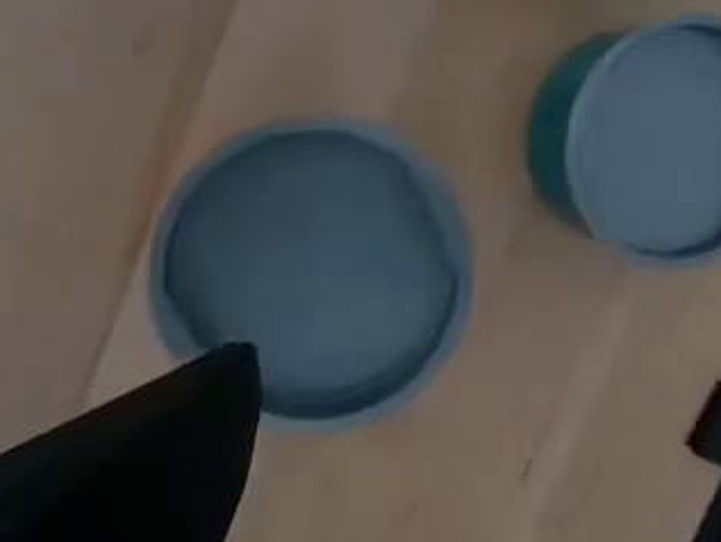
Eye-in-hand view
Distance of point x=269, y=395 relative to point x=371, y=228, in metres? 0.042 metres
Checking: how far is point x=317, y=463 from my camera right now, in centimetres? 22.5 centimetres
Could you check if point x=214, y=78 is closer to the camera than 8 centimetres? no
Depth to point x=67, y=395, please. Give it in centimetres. 21.3 centimetres
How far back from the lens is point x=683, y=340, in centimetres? 22.9 centimetres
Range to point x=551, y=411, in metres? 0.229 metres
